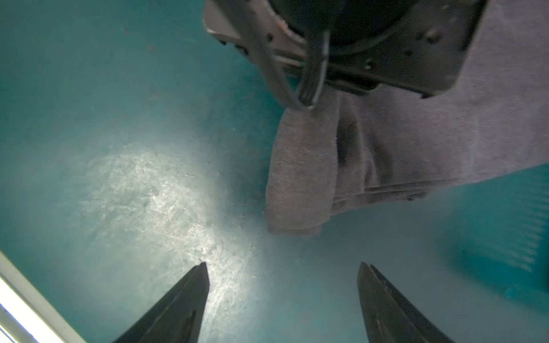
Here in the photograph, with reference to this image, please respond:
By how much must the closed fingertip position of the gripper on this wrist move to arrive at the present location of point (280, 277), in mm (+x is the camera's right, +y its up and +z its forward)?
(5, -39, 75)

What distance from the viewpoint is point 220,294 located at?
0.159 metres

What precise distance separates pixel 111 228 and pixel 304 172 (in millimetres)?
144

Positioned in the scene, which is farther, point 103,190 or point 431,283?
point 431,283

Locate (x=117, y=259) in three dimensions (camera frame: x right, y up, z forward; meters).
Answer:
(-0.116, -0.062, 0.142)

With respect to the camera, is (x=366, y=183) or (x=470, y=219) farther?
(x=470, y=219)

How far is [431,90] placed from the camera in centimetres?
8.3

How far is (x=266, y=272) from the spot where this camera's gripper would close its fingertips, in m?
0.080

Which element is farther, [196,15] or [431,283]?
[431,283]

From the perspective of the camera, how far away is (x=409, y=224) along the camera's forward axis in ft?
0.656

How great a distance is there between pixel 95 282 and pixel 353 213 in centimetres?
21.3

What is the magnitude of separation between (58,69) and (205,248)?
154 mm

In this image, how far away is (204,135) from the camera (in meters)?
0.152

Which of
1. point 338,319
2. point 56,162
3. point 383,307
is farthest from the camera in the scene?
point 338,319

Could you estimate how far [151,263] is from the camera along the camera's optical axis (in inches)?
5.78

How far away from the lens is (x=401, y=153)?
171mm

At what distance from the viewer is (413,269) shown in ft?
0.667

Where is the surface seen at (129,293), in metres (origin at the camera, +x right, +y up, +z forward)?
(-0.110, -0.087, 0.144)

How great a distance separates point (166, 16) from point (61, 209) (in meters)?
0.149

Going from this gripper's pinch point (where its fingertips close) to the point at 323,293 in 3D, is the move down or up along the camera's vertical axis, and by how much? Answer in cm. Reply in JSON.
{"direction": "down", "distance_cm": 5.8}

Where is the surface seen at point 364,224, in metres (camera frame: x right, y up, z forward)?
(0.087, -0.050, 0.188)

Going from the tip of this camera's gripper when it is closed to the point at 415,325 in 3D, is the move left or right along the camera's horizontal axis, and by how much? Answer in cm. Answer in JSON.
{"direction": "right", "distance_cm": 4.3}

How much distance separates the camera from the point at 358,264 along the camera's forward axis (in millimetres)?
188

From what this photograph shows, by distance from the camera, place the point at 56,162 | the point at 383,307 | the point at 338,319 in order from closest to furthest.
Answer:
1. the point at 383,307
2. the point at 56,162
3. the point at 338,319

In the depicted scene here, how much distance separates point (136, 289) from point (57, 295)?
49mm

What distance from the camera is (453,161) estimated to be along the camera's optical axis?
0.581 ft

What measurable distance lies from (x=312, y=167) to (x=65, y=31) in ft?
0.614
